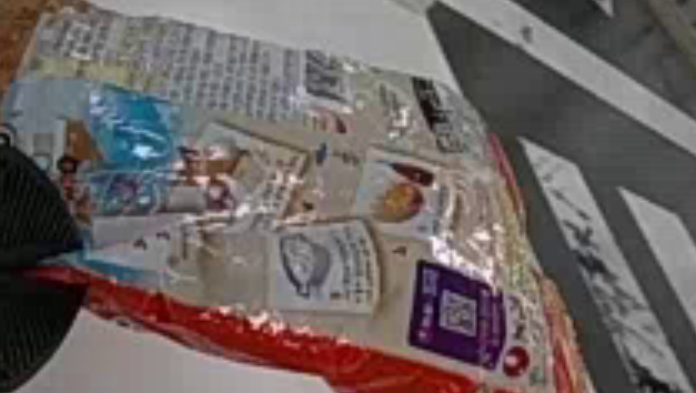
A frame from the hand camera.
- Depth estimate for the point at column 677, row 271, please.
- 3.27 m
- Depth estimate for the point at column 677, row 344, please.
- 2.78 m
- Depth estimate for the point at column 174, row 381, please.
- 0.34 m
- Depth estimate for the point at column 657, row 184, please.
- 3.89 m
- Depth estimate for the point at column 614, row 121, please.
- 4.12 m
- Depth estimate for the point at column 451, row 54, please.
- 3.14 m
